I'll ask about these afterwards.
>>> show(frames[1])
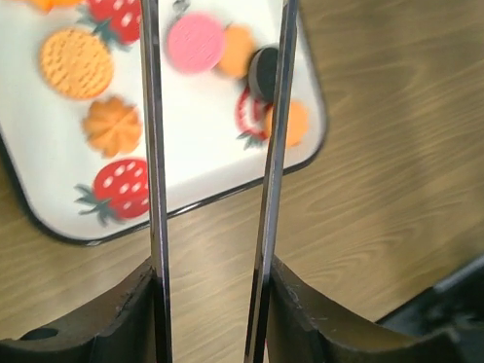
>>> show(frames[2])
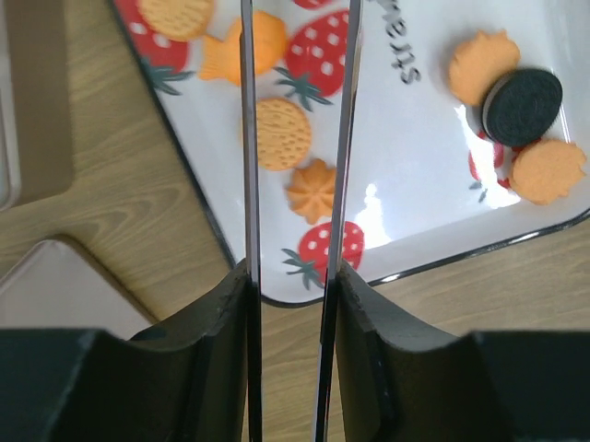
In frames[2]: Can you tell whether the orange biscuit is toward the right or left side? right
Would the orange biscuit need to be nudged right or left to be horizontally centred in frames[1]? right
